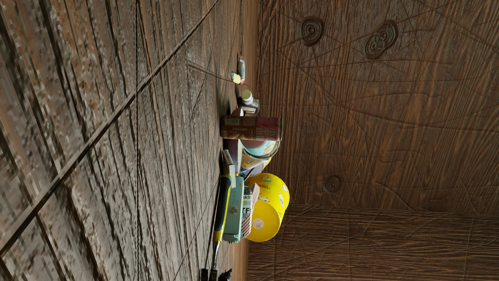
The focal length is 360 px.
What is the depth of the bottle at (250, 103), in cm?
128.4
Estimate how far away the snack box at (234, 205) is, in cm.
102.1
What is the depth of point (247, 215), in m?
1.087
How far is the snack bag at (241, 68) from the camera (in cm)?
122.2
